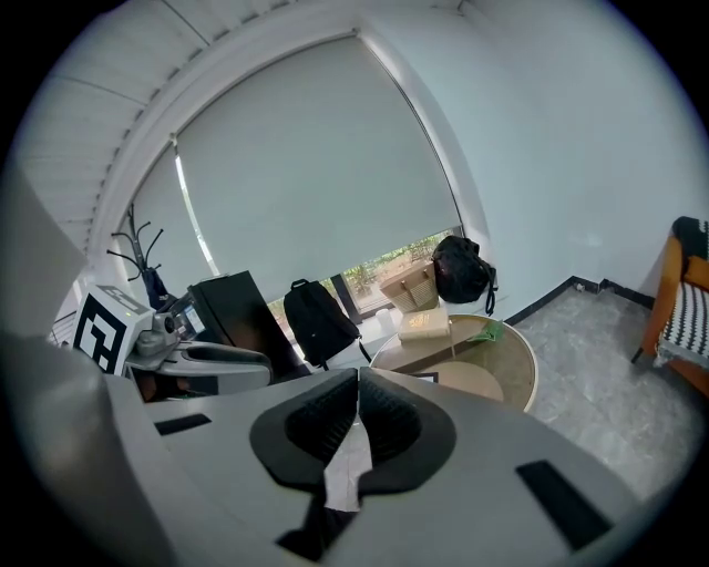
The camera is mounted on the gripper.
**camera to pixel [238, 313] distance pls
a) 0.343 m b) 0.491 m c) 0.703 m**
c) 0.703 m

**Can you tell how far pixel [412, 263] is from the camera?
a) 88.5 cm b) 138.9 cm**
b) 138.9 cm

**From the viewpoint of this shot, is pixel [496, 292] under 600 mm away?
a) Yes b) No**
b) No

